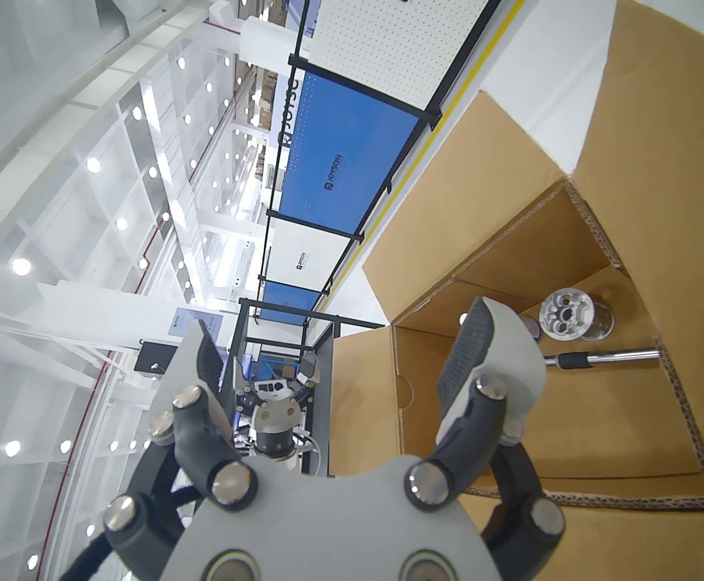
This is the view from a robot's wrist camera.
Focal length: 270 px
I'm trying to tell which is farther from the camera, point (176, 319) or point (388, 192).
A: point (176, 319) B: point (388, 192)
A

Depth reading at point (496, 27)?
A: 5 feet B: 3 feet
A

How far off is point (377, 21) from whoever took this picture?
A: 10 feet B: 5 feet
B

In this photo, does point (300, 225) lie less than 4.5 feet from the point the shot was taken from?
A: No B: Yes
A

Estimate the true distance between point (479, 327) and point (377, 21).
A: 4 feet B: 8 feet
B

